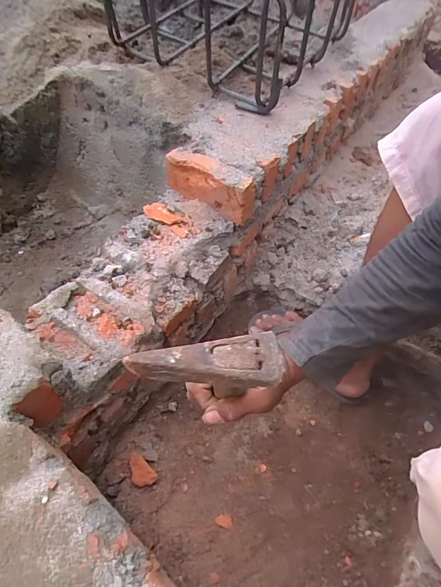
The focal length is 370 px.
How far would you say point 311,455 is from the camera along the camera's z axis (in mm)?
610

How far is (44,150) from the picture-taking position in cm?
81.6

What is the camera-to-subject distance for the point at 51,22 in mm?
771

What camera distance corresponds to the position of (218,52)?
0.741 m

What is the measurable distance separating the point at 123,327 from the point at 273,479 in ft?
1.126

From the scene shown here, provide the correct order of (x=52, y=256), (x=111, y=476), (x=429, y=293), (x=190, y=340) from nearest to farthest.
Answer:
(x=429, y=293)
(x=111, y=476)
(x=190, y=340)
(x=52, y=256)

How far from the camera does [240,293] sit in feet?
2.456

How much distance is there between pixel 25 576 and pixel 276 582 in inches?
14.54

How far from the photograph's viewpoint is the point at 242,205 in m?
0.575

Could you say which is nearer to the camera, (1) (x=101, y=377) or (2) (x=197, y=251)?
(1) (x=101, y=377)

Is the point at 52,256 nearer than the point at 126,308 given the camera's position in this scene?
No

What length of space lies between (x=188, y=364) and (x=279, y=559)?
0.449m

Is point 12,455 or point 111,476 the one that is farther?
point 111,476

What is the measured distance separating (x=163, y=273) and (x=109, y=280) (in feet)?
0.262

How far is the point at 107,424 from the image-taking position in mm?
534

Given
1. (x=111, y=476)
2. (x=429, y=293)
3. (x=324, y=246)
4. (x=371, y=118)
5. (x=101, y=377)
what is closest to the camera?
(x=429, y=293)

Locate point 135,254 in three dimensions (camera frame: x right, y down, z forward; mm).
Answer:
(-130, -59, 558)

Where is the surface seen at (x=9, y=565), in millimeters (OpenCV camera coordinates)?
(-156, 201, 271)

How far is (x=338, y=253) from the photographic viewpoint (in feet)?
2.355

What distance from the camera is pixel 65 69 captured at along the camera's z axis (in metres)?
0.738

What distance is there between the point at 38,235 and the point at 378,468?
83.0 centimetres

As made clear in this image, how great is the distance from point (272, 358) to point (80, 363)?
0.995 feet

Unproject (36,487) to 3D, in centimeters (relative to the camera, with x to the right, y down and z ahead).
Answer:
(-15.3, 16.2, 30.5)
